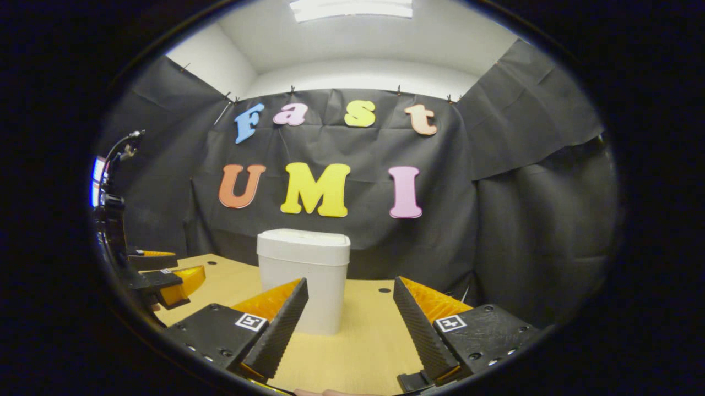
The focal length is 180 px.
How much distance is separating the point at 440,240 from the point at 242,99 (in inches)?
74.37

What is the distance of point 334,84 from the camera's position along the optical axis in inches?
41.64

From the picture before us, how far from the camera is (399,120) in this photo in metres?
0.935

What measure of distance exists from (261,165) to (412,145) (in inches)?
34.80

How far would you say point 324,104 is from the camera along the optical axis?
98.4cm

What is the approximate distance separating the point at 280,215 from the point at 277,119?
732 millimetres

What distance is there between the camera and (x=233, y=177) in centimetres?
88.4

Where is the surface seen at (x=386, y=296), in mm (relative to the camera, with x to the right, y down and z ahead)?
(126, 416, 602)

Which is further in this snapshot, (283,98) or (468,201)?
(283,98)

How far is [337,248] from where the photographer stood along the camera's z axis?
0.324 metres

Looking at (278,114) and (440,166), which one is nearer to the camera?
(440,166)

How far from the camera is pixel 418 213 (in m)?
0.820

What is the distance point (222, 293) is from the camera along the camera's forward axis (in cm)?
40.8

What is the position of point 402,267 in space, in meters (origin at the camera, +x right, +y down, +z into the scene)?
(0.239, 0.365, 0.815)

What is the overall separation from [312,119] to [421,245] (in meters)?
1.043

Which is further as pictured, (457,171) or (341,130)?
(341,130)

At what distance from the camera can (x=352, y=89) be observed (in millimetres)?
1007

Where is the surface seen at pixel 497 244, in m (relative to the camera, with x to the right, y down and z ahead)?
(0.664, 0.214, 0.596)

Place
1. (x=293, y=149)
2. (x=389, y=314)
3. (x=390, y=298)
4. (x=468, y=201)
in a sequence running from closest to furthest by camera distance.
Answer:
(x=389, y=314) < (x=390, y=298) < (x=468, y=201) < (x=293, y=149)

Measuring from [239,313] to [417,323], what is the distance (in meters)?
0.107

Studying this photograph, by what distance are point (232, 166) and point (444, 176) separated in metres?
1.273

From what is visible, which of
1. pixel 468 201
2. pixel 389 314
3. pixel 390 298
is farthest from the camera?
pixel 468 201

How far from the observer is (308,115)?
970 millimetres
